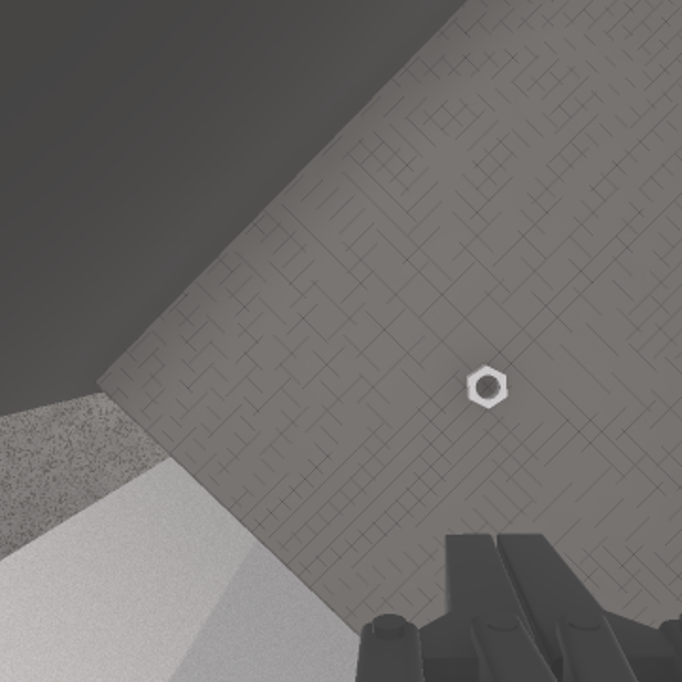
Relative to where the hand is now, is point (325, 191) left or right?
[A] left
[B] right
A
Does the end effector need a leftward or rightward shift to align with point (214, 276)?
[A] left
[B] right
A
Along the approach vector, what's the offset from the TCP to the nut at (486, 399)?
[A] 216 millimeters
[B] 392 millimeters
A
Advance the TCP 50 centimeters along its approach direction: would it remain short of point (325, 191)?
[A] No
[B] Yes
A
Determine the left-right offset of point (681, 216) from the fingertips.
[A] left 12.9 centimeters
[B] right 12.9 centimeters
B
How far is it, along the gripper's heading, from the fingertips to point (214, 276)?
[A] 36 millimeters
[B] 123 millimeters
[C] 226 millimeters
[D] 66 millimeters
C
